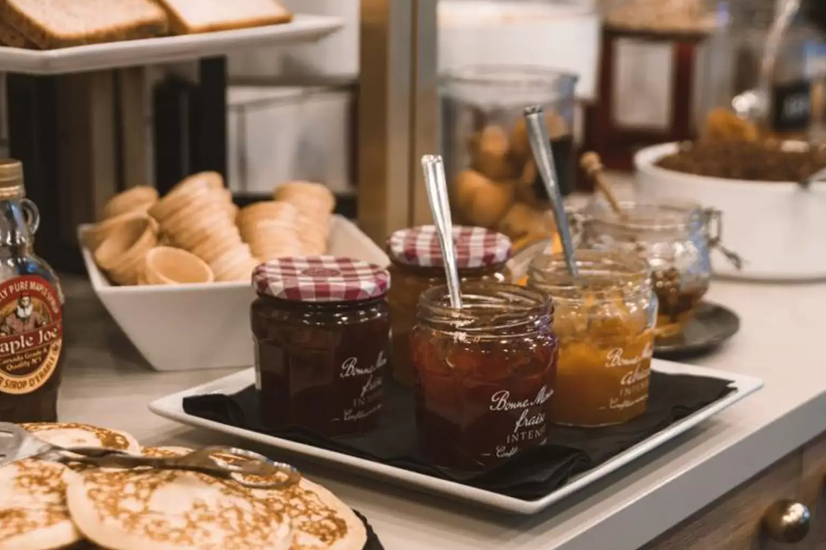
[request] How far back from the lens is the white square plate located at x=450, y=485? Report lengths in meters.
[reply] 1.2 m
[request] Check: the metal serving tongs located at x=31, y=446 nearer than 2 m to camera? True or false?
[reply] true
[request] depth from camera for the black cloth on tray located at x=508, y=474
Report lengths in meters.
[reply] 1.2 m
